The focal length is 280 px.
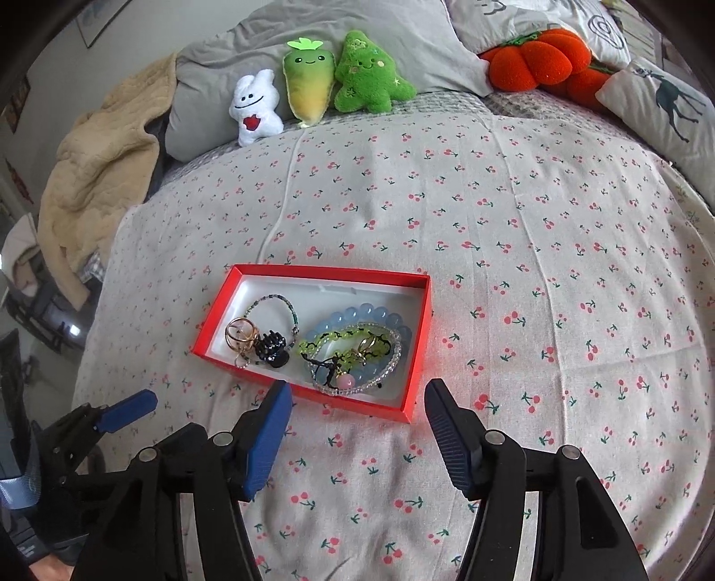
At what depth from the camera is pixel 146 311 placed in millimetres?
328

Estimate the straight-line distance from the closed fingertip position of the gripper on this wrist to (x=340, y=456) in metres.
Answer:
0.088

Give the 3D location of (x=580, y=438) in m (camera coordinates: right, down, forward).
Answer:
(0.163, 0.091, 0.138)

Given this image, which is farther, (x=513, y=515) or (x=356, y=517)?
(x=356, y=517)

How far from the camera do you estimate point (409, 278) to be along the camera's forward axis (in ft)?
0.610

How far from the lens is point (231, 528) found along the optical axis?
4.2 cm

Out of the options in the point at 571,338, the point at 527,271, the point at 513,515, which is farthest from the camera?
the point at 527,271

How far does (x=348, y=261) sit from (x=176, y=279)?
264 mm

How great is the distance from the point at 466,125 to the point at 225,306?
0.396 m

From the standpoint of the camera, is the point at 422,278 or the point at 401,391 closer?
the point at 401,391

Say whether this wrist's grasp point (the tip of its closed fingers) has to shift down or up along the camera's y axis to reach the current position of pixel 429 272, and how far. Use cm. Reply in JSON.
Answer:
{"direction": "up", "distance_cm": 7.4}

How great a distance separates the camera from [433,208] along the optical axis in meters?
0.281

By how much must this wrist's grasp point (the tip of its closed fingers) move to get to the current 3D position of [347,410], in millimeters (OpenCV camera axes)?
(-10, 37, 74)

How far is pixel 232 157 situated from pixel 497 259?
0.462 metres

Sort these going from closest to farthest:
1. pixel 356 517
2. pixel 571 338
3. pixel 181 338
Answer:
pixel 356 517 < pixel 571 338 < pixel 181 338

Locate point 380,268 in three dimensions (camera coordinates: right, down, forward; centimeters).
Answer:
(2.0, -4.1, 24.6)

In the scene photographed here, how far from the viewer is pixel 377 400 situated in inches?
6.36

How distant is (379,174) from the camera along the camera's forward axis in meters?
0.305

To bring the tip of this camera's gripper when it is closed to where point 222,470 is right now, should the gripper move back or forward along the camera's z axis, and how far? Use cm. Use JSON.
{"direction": "back", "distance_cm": 6.9}

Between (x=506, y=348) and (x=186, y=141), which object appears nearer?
(x=506, y=348)

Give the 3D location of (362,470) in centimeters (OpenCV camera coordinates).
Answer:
(0.3, 11.2, 17.5)

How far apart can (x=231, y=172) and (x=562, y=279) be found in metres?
0.491

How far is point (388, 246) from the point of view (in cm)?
25.9

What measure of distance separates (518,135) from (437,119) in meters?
0.127

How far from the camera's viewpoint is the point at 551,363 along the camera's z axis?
174 mm

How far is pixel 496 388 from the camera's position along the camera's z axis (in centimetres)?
17.9

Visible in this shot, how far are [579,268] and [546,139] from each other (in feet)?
0.754
